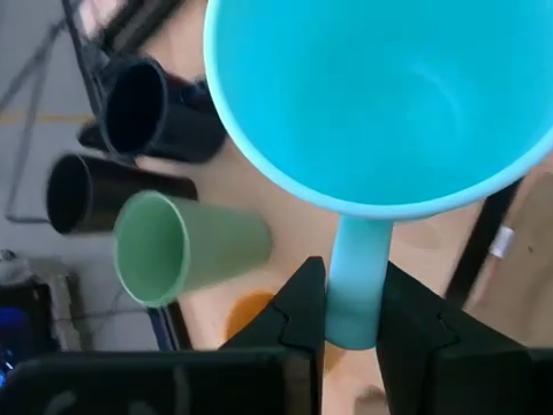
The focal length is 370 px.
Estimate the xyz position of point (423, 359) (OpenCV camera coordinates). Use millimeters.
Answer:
(25, 26, 60)

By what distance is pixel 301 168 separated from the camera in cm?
10.2

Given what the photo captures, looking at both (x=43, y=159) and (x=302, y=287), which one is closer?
(x=302, y=287)

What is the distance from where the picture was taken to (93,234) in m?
0.366

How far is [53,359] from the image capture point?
0.121 feet

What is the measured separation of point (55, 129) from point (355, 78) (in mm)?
2799

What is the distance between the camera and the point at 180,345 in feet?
1.608

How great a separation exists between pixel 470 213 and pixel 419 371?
0.259 metres

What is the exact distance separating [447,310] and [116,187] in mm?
337

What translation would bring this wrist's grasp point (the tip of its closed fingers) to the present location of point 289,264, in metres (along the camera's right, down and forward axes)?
(-0.007, 0.038, 0.270)

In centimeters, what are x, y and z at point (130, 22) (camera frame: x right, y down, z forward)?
(-22.3, -28.6, 59.9)

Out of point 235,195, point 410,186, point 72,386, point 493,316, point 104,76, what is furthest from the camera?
point 104,76

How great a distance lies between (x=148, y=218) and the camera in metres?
0.325

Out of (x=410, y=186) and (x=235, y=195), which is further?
(x=235, y=195)

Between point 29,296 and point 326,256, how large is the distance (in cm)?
218.8

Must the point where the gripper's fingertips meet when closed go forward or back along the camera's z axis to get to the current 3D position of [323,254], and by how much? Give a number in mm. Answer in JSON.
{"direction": "forward", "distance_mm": 250}

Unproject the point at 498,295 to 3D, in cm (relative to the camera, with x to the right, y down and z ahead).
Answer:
(18.6, 7.4, 29.4)

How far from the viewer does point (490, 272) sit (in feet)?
0.986

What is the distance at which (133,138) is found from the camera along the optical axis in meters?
0.408

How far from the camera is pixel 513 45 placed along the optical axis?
0.095 meters

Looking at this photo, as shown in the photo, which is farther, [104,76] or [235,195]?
[104,76]

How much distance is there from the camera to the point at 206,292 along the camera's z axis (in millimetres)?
490

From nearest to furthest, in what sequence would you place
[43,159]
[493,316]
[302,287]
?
1. [302,287]
2. [493,316]
3. [43,159]

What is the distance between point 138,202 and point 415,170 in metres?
0.247

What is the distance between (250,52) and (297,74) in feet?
0.065

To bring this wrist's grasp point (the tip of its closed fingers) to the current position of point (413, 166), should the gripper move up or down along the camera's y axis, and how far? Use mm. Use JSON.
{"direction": "up", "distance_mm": 33}

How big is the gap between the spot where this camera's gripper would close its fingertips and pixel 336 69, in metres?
0.066
